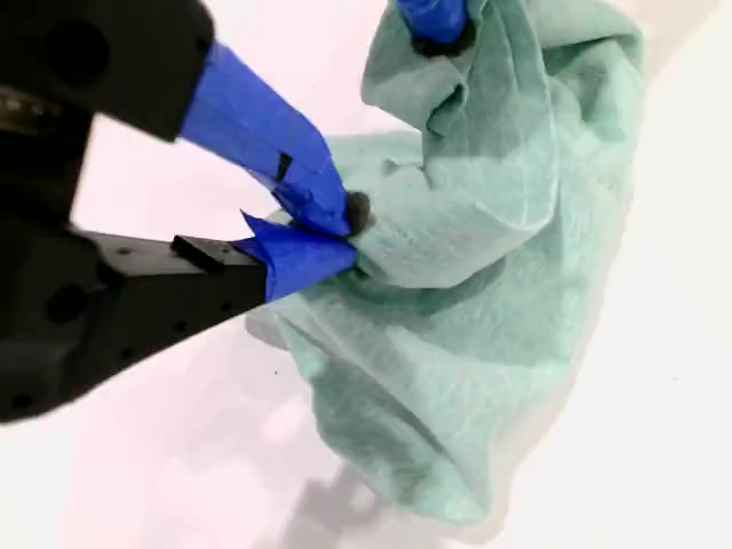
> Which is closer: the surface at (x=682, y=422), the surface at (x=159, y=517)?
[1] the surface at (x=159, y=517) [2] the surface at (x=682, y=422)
[2]
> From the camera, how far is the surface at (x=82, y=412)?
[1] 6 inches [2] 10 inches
[2]
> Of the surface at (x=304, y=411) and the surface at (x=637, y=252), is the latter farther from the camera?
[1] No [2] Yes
[1]
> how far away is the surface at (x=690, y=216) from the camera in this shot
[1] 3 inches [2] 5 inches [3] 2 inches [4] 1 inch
[2]
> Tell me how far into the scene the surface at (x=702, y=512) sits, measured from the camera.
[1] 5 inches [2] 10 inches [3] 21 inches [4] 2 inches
[1]
